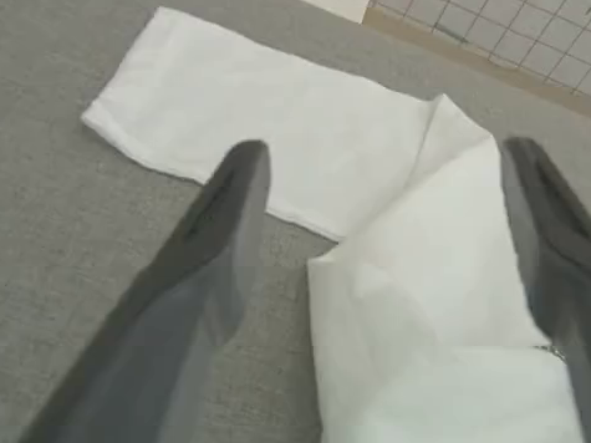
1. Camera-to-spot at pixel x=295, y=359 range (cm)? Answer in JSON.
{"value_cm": 23.3}
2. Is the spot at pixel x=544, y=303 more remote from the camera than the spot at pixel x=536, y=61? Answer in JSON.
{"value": false}
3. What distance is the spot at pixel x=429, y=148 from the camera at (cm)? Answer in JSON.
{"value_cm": 31.4}
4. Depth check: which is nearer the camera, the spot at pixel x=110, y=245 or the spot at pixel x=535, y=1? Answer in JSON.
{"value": "spot at pixel x=110, y=245"}
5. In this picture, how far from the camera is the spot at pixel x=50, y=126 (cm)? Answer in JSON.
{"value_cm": 26.4}
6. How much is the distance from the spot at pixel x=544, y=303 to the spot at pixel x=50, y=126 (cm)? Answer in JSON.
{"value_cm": 22.8}
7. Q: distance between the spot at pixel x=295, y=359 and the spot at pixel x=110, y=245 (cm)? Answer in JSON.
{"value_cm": 8.1}
